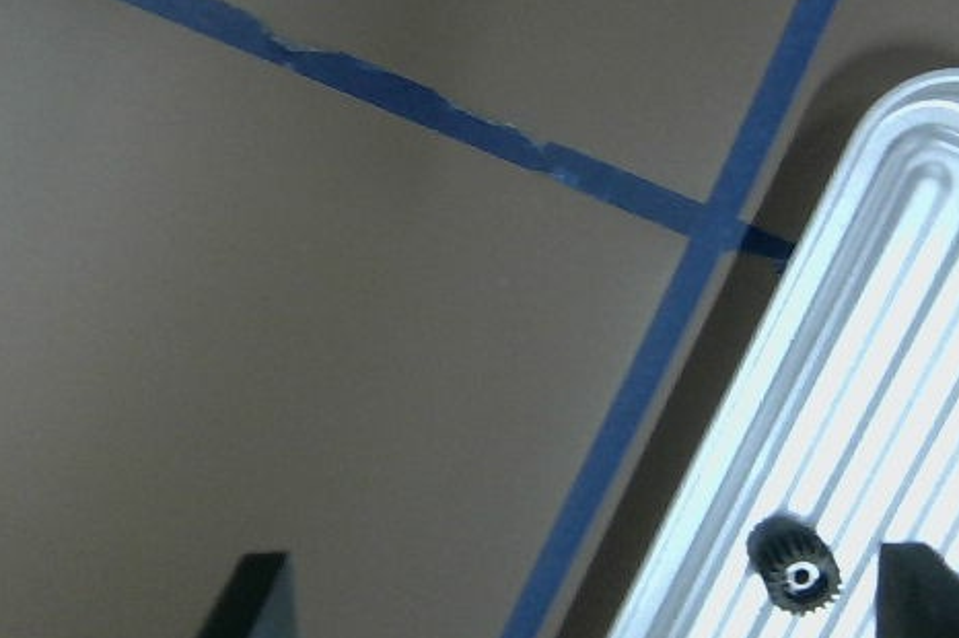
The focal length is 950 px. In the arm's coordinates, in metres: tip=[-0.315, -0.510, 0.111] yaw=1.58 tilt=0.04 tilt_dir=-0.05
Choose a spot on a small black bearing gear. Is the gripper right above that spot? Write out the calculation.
Small black bearing gear: pixel (789, 554)
Spot straight below the gripper: (554, 382)
Gap right in the picture ≈ 0.065 m
Gap up in the picture ≈ -0.048 m
Picture right, in the arm's axes = (cos(yaw), sin(yaw)) = (cos(1.58), sin(1.58)) = (-0.009, 1.000)
Picture up, in the arm's axes = (-sin(yaw), cos(yaw)) = (-1.000, -0.009)
Move = gap right · picture right + gap up · picture up = 0.065 · (-0.009, 1.000) + (-0.048) · (-1.000, -0.009) = (0.047, 0.065) m
New position = tip + move = (-0.315, -0.510) + (0.047, 0.065) = (-0.268, -0.445) m
Distance to move = √(0.047² + 0.065²) = 0.080 m
Lined up (within 0.02 m)? 0.080 ≥ 0.02, so no
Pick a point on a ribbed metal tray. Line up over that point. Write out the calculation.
Ribbed metal tray: pixel (945, 387)
Spot straight below the gripper: (554, 382)
Gap right in the picture ≈ 0.109 m
Gap up in the picture ≈ -0.003 m
Picture right, in the arm's axes = (cos(yaw), sin(yaw)) = (cos(1.58), sin(1.58)) = (-0.009, 1.000)
Picture up, in the arm's axes = (-sin(yaw), cos(yaw)) = (-1.000, -0.009)
Move = gap right · picture right + gap up · picture up = 0.109 · (-0.009, 1.000) + (-0.003) · (-1.000, -0.009) = (0.002, 0.109) m
New position = tip + move = (-0.315, -0.510) + (0.002, 0.109) = (-0.313, -0.401) m
Distance to move = √(0.002² + 0.109²) = 0.109 m
Lined up before moving (within 0.02 m)? 0.109 ≥ 0.02, so no
